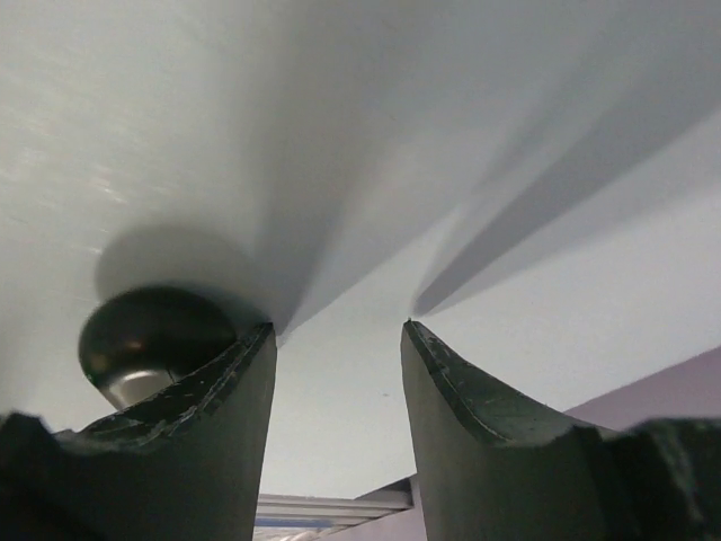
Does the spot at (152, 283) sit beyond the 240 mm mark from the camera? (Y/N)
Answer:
N
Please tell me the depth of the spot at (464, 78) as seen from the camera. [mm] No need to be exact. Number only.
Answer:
88
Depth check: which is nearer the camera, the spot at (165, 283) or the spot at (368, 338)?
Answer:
spot at (165, 283)
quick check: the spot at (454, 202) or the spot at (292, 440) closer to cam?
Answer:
spot at (454, 202)
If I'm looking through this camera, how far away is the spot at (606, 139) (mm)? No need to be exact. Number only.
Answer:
105
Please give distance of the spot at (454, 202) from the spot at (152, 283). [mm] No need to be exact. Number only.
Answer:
79
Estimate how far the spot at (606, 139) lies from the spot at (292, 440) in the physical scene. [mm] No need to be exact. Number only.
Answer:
187
